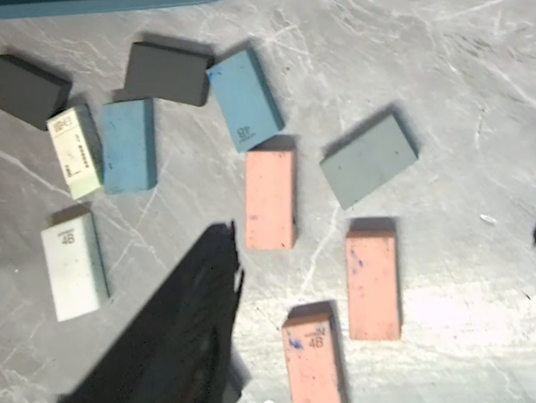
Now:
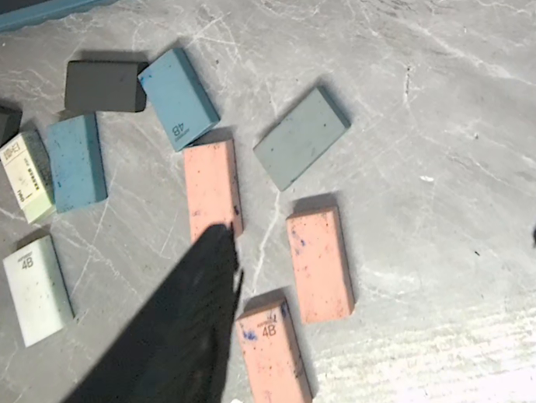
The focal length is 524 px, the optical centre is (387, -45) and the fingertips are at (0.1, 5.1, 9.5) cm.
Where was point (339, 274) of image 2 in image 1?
[392, 298]
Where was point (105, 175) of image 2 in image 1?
[156, 162]
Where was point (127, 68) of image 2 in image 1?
[196, 60]
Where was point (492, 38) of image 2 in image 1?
out of view
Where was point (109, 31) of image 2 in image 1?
[175, 17]
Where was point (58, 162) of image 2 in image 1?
[111, 143]
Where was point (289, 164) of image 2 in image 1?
[356, 184]
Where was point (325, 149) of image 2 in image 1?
[393, 175]
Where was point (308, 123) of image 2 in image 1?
[379, 147]
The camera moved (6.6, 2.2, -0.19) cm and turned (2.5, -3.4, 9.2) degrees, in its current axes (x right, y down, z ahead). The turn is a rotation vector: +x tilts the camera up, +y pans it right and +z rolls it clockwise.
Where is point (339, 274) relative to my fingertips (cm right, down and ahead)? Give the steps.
Same point in image 1: (392, 298)
Lens distortion: small
Without the rotation = (392, 298) rotated by (-2.5, 3.4, -9.2) degrees = (482, 326)
Parallax in x = 482 − 339 = 143 px
Pixels from centre = 482 − 387 = 95 px
Depth = (focal length × move right − pixels from centre × move ahead) ÷ parallax = (524 × 6.6 − 95 × (-0.19)) ÷ 143 = (3458.4 − (-18.05)) ÷ 143 = 3476.45 ÷ 143 = 24.3 cm
Right of the camera ≈ -2.2 cm
Down from the camera ≈ 13.8 cm
From the fingertips = (right, down, depth) − fingertips = (-2.2, 13.8, 24.3) − (0.1, 5.1, 9.5) = (-2.3, 8.7, 14.8) cm
Between the fingers? no
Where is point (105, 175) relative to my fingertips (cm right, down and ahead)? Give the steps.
Same point in image 1: (156, 162)
Lens distortion: small
Without the rotation = (156, 162) rotated by (-2.5, 3.4, -9.2) degrees = (225, 216)
Parallax in x = 225 − 105 = 120 px
Pixels from centre = 225 − 387 = -162 px
Depth = (focal length × move right − pixels from centre × move ahead) ÷ parallax = (524 × 6.6 − (-162) × (-0.19)) ÷ 120 = (3458.4 − 30.78) ÷ 120 = 3427.62 ÷ 120 = 28.6 cm
Right of the camera ≈ -15.4 cm
Down from the camera ≈ 11.2 cm
From the fingertips = (right, down, depth) − fingertips = (-15.4, 11.2, 28.6) − (0.1, 5.1, 9.5) = (-15.5, 6.1, 19.1) cm
Between the fingers? no
